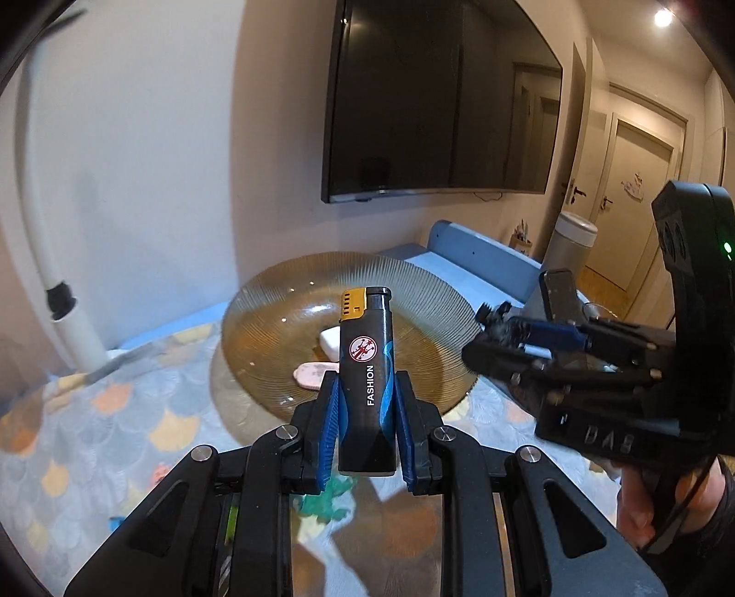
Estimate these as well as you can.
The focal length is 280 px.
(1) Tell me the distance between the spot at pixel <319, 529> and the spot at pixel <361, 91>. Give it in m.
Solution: approx. 0.435 m
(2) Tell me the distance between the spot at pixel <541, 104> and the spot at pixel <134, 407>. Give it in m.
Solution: approx. 1.091 m
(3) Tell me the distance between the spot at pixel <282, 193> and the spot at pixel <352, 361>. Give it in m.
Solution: approx. 0.345 m
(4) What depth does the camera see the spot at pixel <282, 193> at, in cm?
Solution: approx. 37.8 cm
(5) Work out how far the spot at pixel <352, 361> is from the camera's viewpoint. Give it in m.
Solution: approx. 0.112 m
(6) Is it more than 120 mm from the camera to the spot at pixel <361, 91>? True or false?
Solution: true
